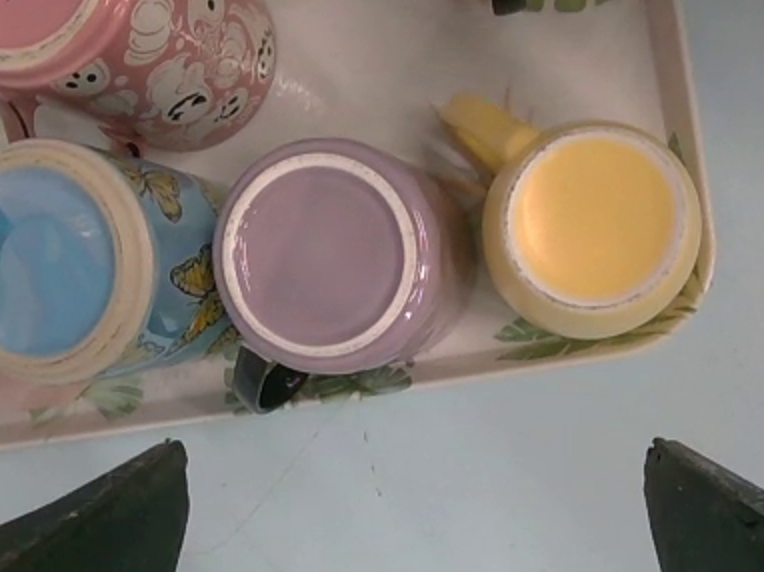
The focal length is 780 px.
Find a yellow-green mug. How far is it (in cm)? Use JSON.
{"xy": [593, 215], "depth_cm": 23.8}
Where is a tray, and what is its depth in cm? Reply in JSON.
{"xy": [385, 21], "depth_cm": 34.6}
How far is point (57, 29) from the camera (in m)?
0.251
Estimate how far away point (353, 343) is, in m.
0.269
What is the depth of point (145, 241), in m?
0.255
